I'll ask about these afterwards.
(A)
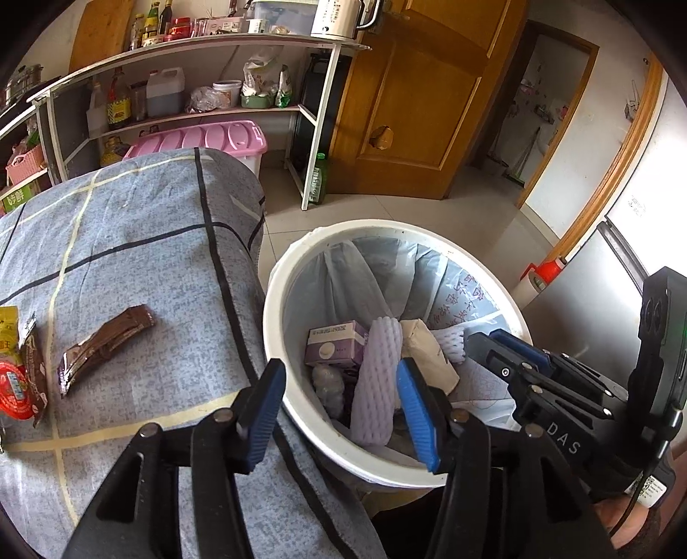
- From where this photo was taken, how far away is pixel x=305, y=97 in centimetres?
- 92.2 cm
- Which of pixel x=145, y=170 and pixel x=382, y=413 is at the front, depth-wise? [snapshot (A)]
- pixel x=382, y=413
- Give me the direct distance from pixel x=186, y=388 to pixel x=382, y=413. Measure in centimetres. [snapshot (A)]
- 14.0 cm
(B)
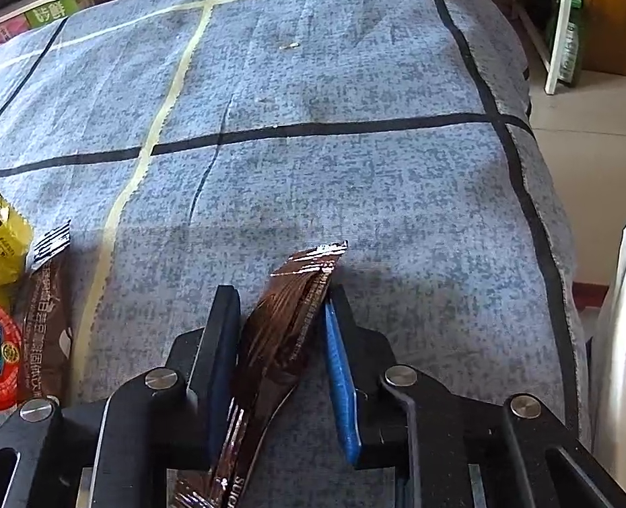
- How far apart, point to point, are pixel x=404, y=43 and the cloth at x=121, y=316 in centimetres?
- 18.9 cm
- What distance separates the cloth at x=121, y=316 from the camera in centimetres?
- 13.6 cm
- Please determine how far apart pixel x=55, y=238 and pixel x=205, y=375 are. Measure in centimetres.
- 11.5 cm
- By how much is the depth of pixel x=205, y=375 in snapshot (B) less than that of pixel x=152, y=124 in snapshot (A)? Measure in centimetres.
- 65.0 cm
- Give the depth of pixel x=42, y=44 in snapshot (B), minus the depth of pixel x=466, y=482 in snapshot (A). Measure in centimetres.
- 24.4 cm
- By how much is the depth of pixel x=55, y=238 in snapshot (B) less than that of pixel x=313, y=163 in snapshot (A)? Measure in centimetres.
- 77.1 cm
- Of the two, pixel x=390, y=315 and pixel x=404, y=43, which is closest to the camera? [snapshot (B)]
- pixel x=390, y=315
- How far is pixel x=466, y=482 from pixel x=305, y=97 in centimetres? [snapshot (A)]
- 128.6 cm
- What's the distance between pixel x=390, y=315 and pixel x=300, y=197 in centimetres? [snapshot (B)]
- 5.6 cm
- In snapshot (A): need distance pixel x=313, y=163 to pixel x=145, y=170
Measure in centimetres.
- 77.9 cm
